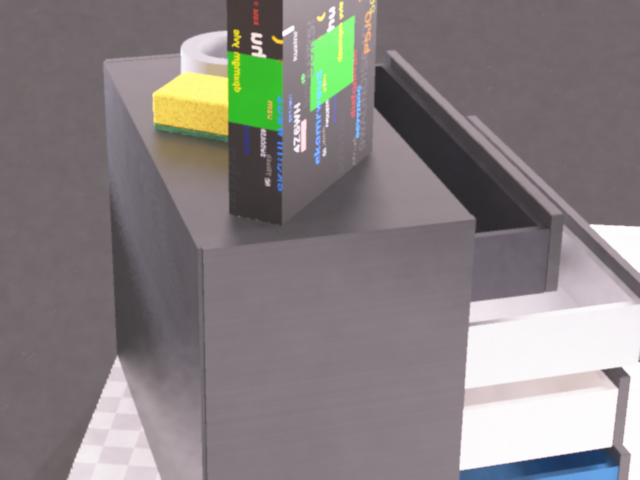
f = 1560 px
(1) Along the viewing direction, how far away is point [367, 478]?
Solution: ~146 centimetres
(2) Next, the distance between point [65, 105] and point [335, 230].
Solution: ~327 centimetres
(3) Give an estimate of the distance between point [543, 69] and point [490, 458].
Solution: ~346 centimetres
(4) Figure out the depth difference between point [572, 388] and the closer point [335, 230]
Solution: ~26 centimetres
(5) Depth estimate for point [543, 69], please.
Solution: ~485 centimetres
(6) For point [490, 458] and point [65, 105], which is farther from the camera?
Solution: point [65, 105]
